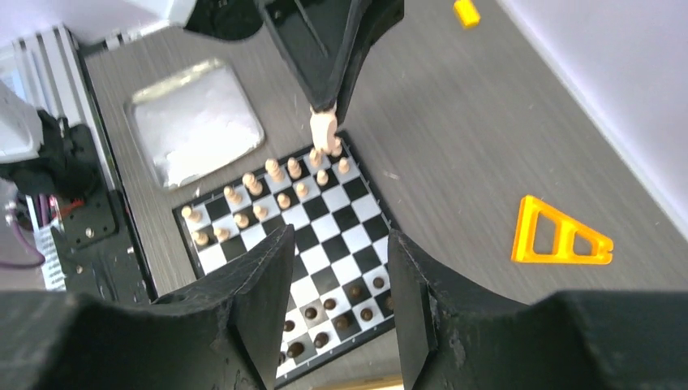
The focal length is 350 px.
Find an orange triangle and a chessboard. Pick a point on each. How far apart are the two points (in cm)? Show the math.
Orange triangle: at (569, 227), depth ~ 49.3 cm
Chessboard: at (340, 306), depth ~ 46.0 cm
Offset in the image plane ~ 34.0 cm
Depth offset = 49.3 - 46.0 = 3.3 cm
Total distance = sqrt(offset in the image plane**2 + depth offset**2) = sqrt(34.0**2 + 3.3**2) = 34.2 cm
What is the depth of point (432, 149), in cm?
54.1
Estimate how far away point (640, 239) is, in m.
0.495
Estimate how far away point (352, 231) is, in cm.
48.9
